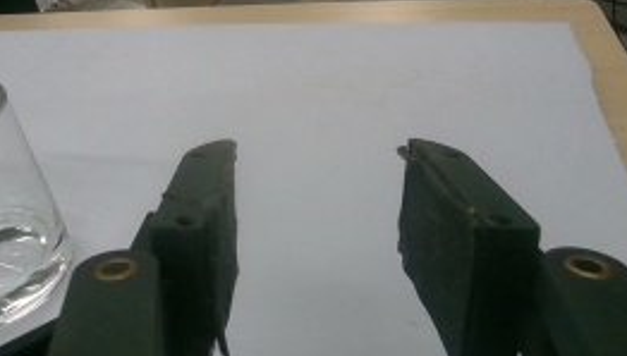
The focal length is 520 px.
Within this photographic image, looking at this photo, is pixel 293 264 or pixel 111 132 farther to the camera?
pixel 111 132

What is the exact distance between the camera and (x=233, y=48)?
0.379 m

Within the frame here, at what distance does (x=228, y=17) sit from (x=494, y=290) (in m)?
0.442

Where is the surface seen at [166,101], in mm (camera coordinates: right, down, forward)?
(-97, -50, 333)

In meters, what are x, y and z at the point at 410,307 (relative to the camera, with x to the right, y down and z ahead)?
(0.037, 0.049, 0.206)

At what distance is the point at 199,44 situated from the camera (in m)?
0.392

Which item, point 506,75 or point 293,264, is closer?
point 293,264

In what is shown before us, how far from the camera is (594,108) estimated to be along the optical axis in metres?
0.292

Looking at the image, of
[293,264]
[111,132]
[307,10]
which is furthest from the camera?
[307,10]

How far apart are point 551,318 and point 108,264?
0.188ft

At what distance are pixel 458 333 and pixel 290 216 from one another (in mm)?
171

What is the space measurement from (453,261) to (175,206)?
1.66 inches

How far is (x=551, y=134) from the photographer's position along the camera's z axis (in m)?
0.277

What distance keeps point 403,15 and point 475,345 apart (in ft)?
1.316

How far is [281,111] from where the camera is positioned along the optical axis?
0.314 metres

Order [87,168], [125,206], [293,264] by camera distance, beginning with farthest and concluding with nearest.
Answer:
1. [87,168]
2. [125,206]
3. [293,264]

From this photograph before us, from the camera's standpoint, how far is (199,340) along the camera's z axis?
0.079m

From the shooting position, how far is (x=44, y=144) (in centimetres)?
31.0

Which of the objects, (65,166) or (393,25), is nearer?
(65,166)

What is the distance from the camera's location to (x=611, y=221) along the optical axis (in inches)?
9.11

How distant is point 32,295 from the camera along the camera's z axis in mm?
214

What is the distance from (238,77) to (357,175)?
0.128m

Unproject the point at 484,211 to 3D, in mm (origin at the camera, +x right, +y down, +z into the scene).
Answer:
(24, 5, 75)
